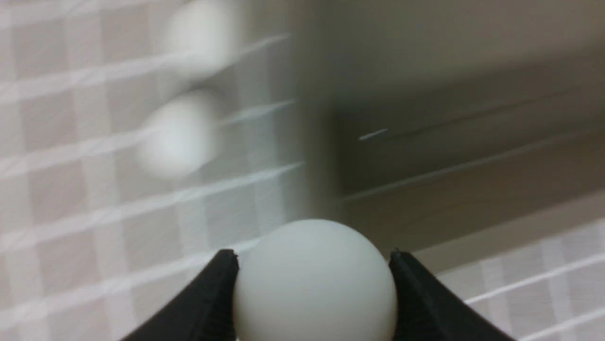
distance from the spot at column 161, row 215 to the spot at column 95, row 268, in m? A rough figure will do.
0.05 metres.
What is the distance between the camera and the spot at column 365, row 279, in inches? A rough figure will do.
4 inches.
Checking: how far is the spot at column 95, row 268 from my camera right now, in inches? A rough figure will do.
10 inches.
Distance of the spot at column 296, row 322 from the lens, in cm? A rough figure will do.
9 centimetres.
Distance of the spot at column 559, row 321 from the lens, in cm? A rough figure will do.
30 centimetres.
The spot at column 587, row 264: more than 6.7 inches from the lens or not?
Yes.
